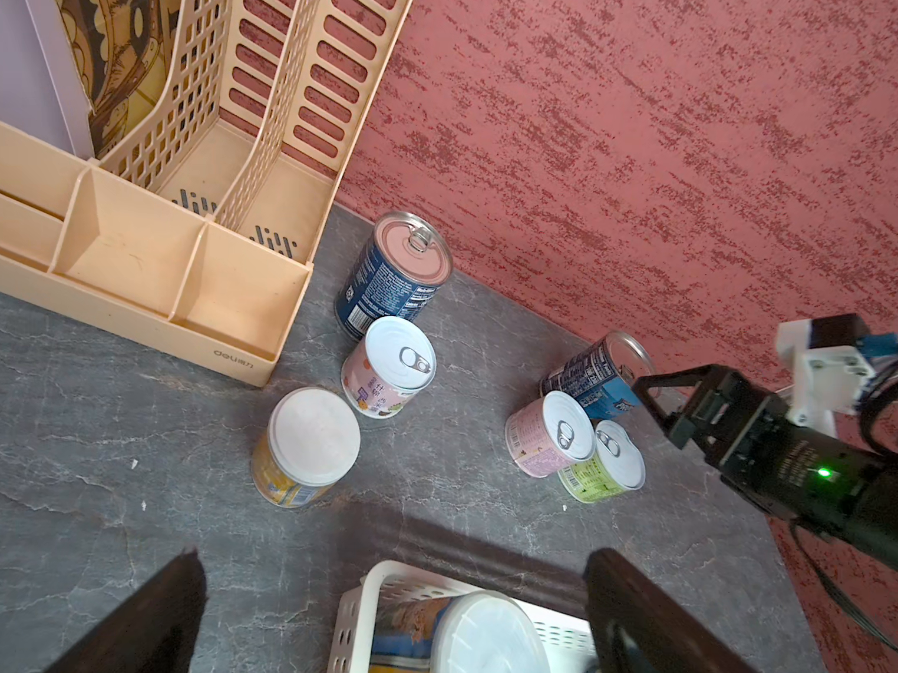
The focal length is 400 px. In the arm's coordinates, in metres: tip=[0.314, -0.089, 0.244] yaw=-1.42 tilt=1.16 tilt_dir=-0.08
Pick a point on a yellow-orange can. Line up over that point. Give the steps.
Yellow-orange can: pixel (307, 444)
Spot straight below the gripper: (227, 626)
Gap right in the picture ≈ 0.018 m
Gap up in the picture ≈ 0.094 m
Picture right, in the arm's axes = (cos(yaw), sin(yaw)) = (cos(-1.42), sin(-1.42)) = (0.150, -0.989)
Picture up, in the arm's axes = (-sin(yaw), cos(yaw)) = (0.989, 0.150)
Move = gap right · picture right + gap up · picture up = 0.018 · (0.150, -0.989) + 0.094 · (0.989, 0.150) = (0.096, -0.004) m
Goal = tip + move = (0.314, -0.089) + (0.096, -0.004) = (0.410, -0.093) m
Length of the move = √(0.096² + (-0.004)²) = 0.096 m
Lined up already (within 0.02 m)? 0.096 ≥ 0.02, so no
